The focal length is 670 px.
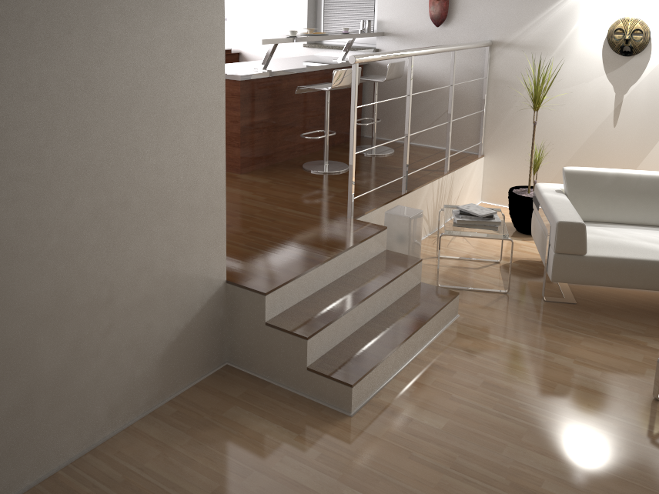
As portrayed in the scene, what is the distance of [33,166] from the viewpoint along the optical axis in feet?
7.76

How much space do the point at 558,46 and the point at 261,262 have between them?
342 cm

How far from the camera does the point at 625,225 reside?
14.9 ft

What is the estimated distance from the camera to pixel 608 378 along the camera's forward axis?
3555mm

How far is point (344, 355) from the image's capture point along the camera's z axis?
3395 mm

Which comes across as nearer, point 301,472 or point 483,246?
point 301,472

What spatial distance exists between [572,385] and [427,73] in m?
3.58

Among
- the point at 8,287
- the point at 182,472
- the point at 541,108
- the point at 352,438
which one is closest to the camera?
the point at 8,287

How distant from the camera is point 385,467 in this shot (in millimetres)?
2895

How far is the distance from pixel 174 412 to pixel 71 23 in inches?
69.7

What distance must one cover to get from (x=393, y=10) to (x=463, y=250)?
8.34 ft

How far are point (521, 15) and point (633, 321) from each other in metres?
2.81

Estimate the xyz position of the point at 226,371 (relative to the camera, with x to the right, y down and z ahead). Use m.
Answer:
(-0.51, 0.61, 3.52)

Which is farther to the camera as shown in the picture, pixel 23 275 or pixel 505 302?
pixel 505 302

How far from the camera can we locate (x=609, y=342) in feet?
12.8

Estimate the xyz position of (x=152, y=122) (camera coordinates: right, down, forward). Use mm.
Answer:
(-740, -516, 2771)

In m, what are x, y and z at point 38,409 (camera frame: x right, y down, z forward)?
(-1.10, 0.60, 2.67)

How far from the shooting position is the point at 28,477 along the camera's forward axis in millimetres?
2715

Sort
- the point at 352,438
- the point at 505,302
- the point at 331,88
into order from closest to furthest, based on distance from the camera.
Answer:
1. the point at 352,438
2. the point at 505,302
3. the point at 331,88

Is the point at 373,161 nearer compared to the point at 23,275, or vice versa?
the point at 23,275

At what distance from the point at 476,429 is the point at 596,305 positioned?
1.64 meters

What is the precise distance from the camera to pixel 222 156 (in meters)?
3.19

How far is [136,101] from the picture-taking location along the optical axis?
8.76ft
